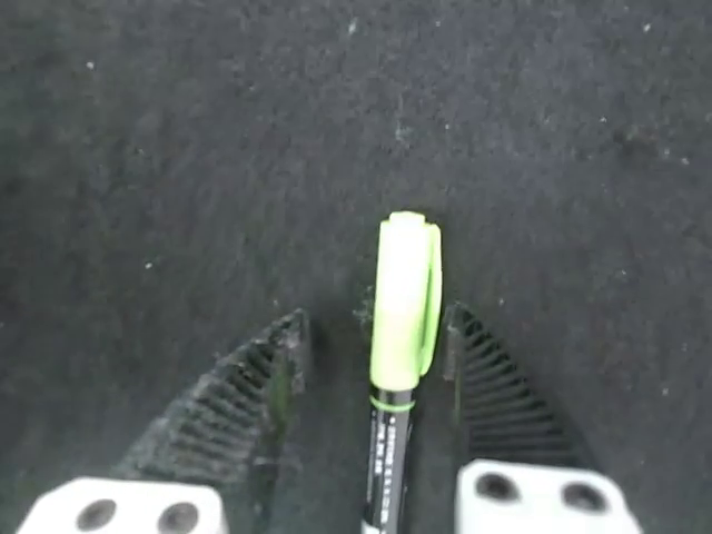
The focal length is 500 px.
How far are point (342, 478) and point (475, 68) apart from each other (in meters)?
0.122

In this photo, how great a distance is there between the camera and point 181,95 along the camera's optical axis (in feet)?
0.412

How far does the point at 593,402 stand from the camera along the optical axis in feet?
0.480

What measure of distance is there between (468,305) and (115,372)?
10.1 cm

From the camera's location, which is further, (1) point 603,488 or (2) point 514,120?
(2) point 514,120

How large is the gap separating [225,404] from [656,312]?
0.120 metres

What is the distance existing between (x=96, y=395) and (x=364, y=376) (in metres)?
0.076

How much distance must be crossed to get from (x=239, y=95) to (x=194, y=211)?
3.2 centimetres

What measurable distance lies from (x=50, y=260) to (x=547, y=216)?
0.437ft

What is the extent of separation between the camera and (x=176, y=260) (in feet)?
0.443

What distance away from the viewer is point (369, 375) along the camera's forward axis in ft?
0.476

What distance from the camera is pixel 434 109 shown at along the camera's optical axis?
12.8 centimetres

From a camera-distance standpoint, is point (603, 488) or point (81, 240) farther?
point (81, 240)

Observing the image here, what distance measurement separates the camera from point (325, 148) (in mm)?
127

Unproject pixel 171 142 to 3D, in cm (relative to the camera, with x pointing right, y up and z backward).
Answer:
(-4.9, 3.2, -12.8)

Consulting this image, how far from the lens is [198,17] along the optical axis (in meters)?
0.119

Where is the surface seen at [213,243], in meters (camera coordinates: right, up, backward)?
(-0.041, 0.007, -0.134)

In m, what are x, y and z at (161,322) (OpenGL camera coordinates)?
(-0.056, -0.015, -0.139)

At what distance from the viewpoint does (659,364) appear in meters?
0.147

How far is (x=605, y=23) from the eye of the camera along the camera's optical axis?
0.413ft

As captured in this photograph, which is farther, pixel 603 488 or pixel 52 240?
pixel 52 240
